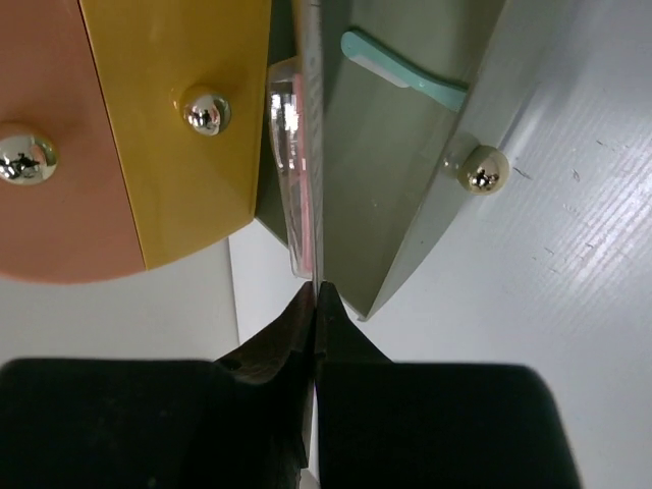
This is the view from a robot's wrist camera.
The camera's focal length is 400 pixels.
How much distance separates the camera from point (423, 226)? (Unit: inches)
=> 8.0 inches
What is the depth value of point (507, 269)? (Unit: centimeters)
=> 26.8 centimeters
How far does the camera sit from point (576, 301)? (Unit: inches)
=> 9.5 inches
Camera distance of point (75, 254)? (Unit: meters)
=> 0.194 meters
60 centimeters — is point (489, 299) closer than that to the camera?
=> Yes
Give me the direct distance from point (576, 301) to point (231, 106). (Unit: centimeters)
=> 22.9 centimeters
